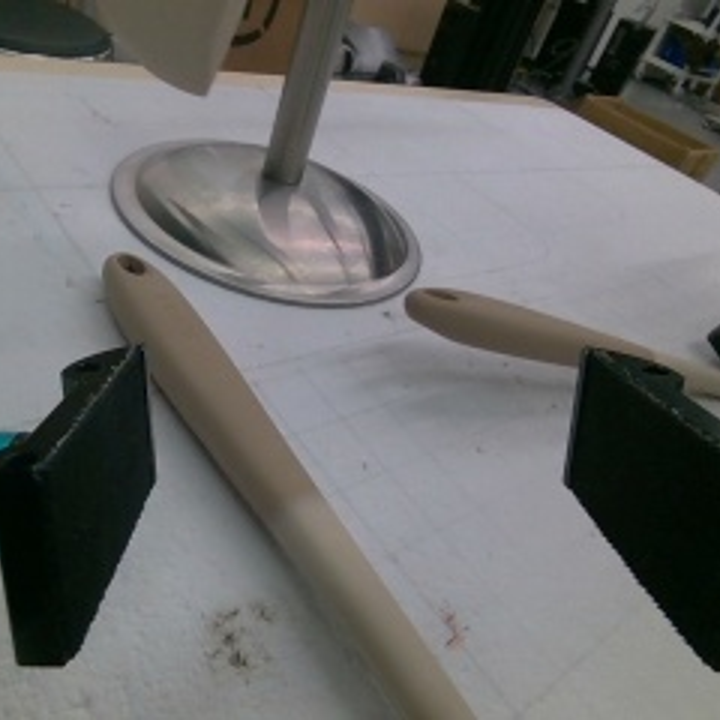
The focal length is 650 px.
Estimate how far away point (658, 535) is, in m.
0.08
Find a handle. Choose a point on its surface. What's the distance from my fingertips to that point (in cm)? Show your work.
Where the fingertips would meet: at (355, 402), depth ≈ 11.4 cm
Handle: at (196, 376), depth ≈ 18.7 cm
Ahead = object depth - fingertip depth = 18.7 - 11.4 = 7.3 cm
Right of the fingertips ≈ -3.9 cm
Down from the fingertips ≈ -0.3 cm
Straight-line distance = sqrt(ahead^2 + right^2 + down^2) = sqrt(7.3^2 + (-3.9)^2 + (-0.3)^2) = 8.3 cm
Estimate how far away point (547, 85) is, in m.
3.50
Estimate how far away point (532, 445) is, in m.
0.23
